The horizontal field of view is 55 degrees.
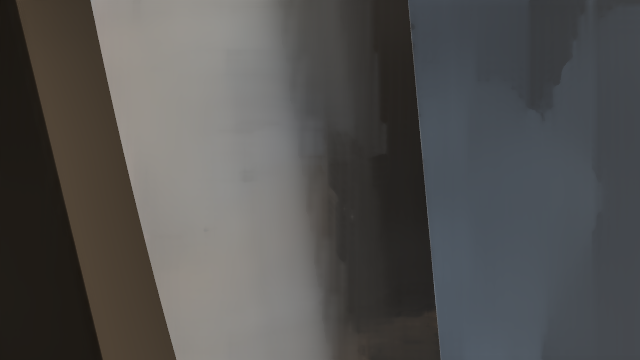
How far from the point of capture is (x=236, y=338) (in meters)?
0.216

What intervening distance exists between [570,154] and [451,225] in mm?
39

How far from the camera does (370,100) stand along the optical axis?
0.224m

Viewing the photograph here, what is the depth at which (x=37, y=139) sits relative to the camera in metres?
0.105

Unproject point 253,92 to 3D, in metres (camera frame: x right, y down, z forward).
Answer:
(-0.022, -0.029, 0.204)

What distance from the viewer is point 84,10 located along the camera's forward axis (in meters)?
0.020

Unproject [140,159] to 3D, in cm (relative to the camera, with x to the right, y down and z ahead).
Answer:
(-5.6, -0.6, 19.1)

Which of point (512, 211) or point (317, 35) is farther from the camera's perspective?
point (317, 35)

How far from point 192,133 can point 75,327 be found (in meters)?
0.095

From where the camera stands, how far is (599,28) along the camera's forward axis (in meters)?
0.090

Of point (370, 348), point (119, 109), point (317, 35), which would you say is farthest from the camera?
point (370, 348)

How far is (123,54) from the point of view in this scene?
0.184m

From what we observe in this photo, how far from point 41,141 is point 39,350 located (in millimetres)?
38

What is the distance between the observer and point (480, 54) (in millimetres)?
114

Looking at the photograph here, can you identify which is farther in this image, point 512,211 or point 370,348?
point 370,348

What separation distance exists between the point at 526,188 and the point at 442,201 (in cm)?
2.7

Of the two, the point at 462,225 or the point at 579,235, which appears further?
the point at 462,225

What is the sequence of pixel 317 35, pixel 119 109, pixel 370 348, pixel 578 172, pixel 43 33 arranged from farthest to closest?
pixel 370 348
pixel 317 35
pixel 119 109
pixel 578 172
pixel 43 33

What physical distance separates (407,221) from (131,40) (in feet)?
0.400

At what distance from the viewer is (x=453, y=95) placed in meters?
0.124

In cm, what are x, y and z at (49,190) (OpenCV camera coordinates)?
(-4.7, 0.2, 10.7)

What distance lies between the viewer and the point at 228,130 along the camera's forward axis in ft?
0.664

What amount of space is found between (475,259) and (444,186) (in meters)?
0.017
